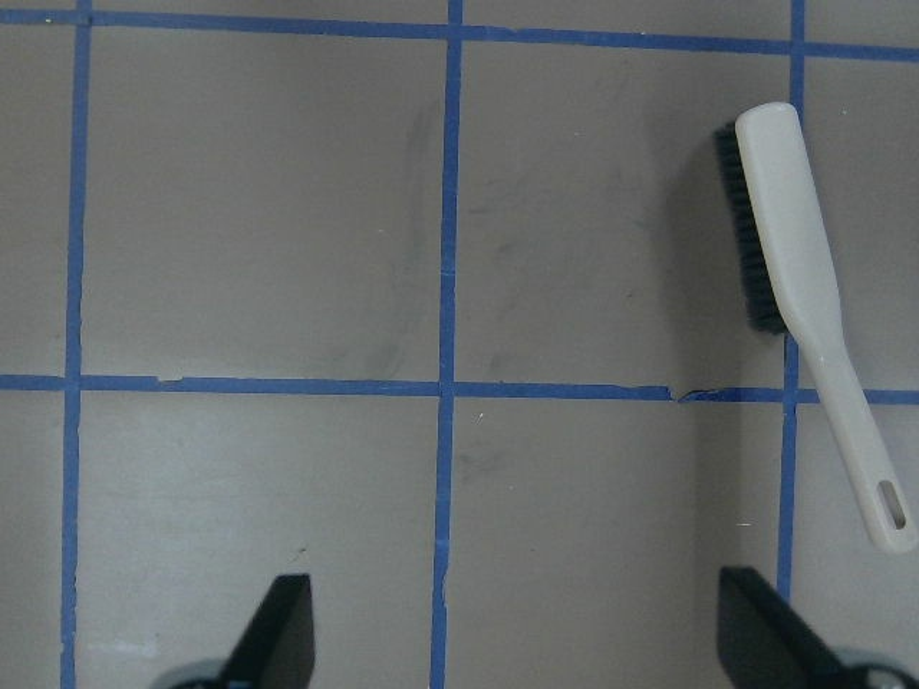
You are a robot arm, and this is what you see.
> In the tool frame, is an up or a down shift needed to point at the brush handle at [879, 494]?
down
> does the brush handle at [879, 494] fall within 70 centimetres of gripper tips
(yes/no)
yes
